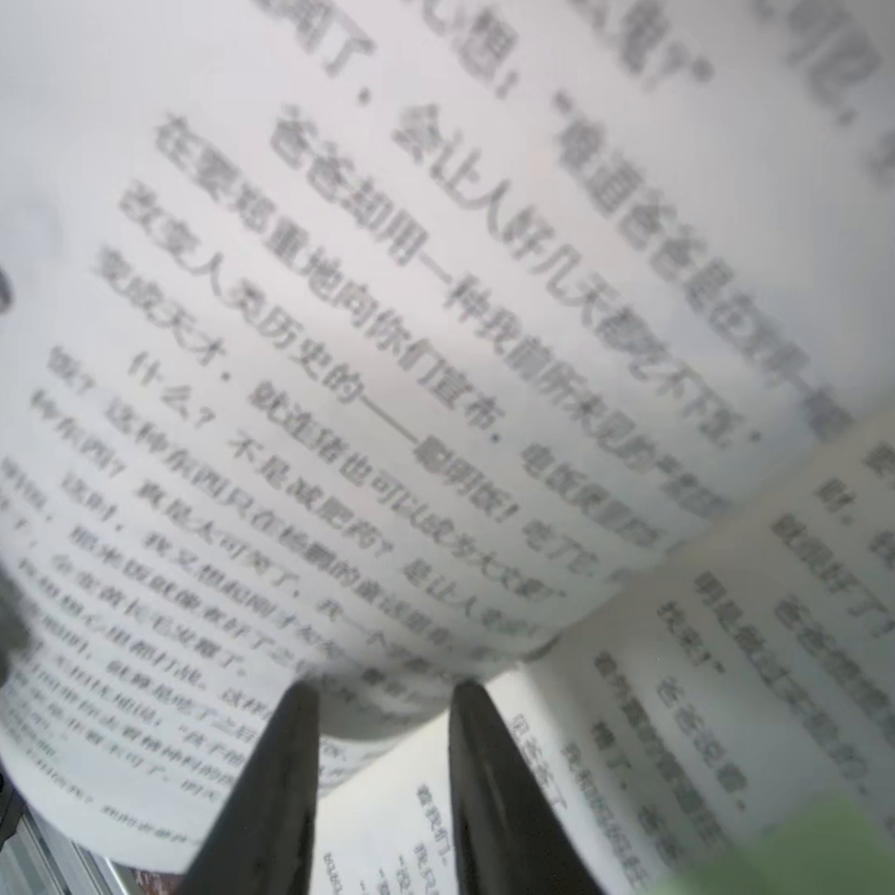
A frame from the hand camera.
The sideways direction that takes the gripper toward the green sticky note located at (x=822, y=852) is right.
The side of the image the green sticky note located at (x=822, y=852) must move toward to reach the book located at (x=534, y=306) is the left.
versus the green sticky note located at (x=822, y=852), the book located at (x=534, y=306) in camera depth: closer
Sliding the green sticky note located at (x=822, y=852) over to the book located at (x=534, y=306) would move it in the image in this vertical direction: up.
